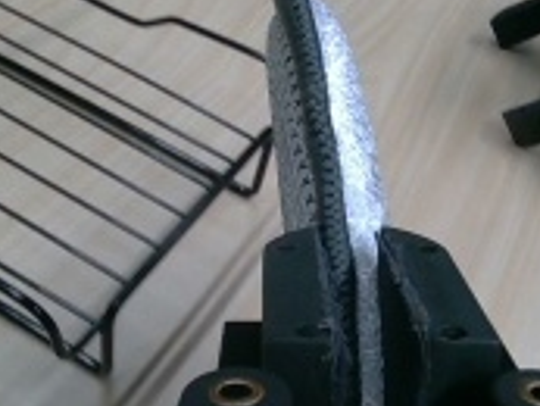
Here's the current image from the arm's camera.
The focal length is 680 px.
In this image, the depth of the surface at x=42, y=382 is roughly 22.7 cm.
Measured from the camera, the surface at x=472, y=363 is 7.5 cm away.
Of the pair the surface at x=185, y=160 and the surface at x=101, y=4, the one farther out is the surface at x=101, y=4.
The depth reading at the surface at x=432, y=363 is 7.5 cm.
